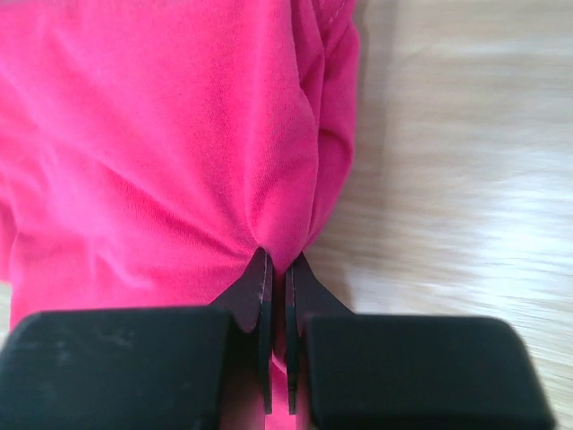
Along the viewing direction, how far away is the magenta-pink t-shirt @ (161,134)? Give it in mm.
From the lens, the magenta-pink t-shirt @ (161,134) is about 148 millimeters away.
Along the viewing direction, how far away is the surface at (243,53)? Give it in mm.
From the lens, the surface at (243,53) is about 130 millimeters away.
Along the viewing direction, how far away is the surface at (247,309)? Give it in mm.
From the lens, the surface at (247,309) is about 83 millimeters away.
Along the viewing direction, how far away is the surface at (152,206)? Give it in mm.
From the lens, the surface at (152,206) is about 156 millimeters away.
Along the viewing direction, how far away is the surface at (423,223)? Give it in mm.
From the lens, the surface at (423,223) is about 136 millimeters away.
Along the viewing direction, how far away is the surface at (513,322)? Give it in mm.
From the lens, the surface at (513,322) is about 34 millimeters away.
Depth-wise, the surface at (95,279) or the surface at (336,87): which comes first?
Between the surface at (336,87) and the surface at (95,279), the nearer to the camera turns out to be the surface at (336,87).
